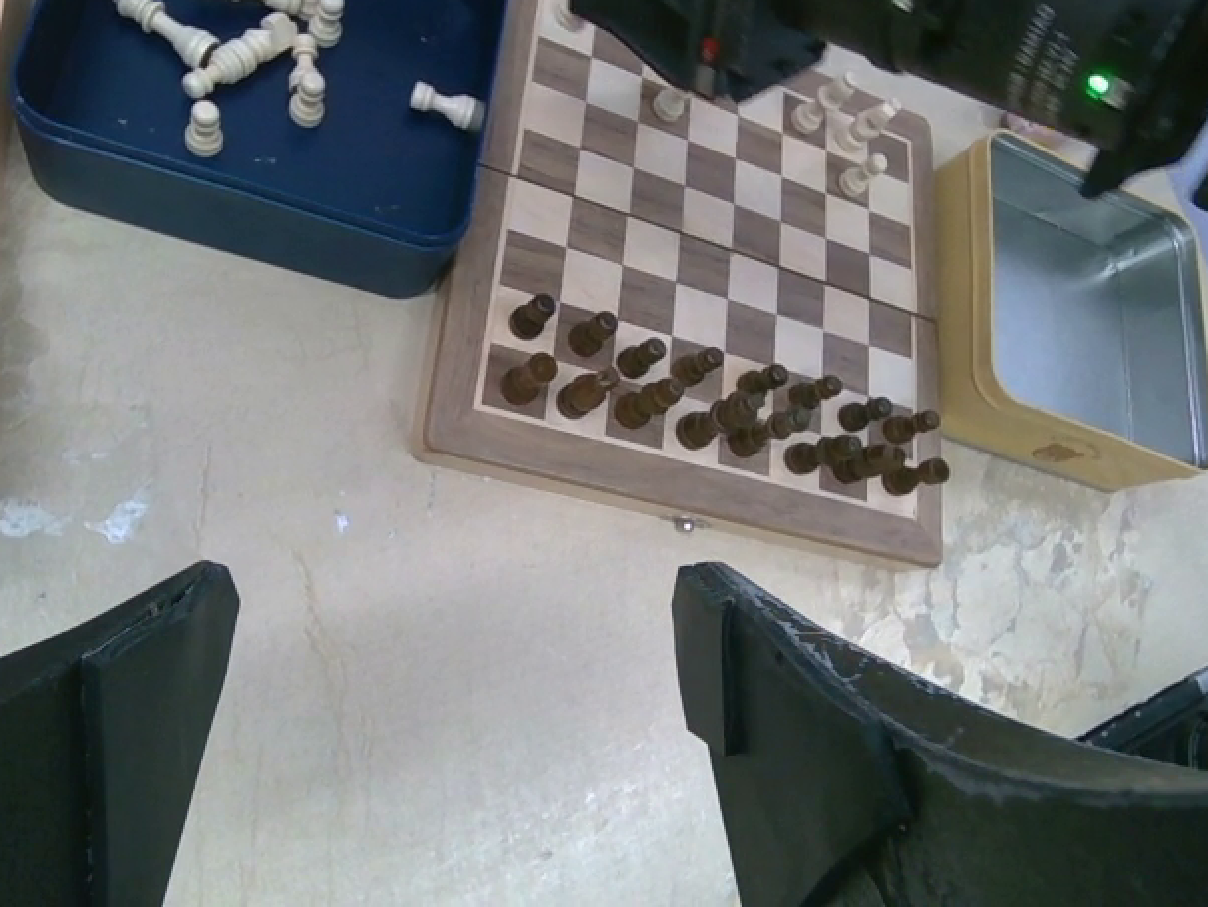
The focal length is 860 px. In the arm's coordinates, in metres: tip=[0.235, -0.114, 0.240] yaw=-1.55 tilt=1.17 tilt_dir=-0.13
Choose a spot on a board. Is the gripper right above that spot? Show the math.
Board: at (680, 224)
Spot straight below the gripper: (299, 659)
Error right in the image ≈ 0.175 m
Error up in the image ≈ 0.222 m
Image right, in the arm's axes = (cos(yaw), sin(yaw)) = (cos(-1.55), sin(-1.55)) = (0.021, -1.000)
Image up, in the arm's axes = (-sin(yaw), cos(yaw)) = (1.000, 0.021)
Move = error right × image right + error up × image up = 0.175 × (0.021, -1.000) + 0.222 × (1.000, 0.021) = (0.226, -0.170) m
Goal = tip + move = (0.235, -0.114) + (0.226, -0.170) = (0.461, -0.284) m
Length of the move = √(0.226² + (-0.170)²) = 0.283 m
Lined up (within 0.02 m)? 0.283 ≥ 0.02, so no
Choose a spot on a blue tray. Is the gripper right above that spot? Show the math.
Blue tray: at (351, 224)
Spot straight below the gripper: (299, 659)
Error right in the image ≈ 0.002 m
Error up in the image ≈ 0.170 m
Image right, in the arm's axes = (cos(yaw), sin(yaw)) = (cos(-1.55), sin(-1.55)) = (0.021, -1.000)
Image up, in the arm's axes = (-sin(yaw), cos(yaw)) = (1.000, 0.021)
Move = error right × image right + error up × image up = 0.002 × (0.021, -1.000) + 0.170 × (1.000, 0.021) = (0.170, 0.002) m
Goal = tip + move = (0.235, -0.114) + (0.170, 0.002) = (0.405, -0.112) m
Length of the move = √(0.170² + 0.002²) = 0.170 m
Lined up (within 0.02 m)? 0.170 ≥ 0.02, so no
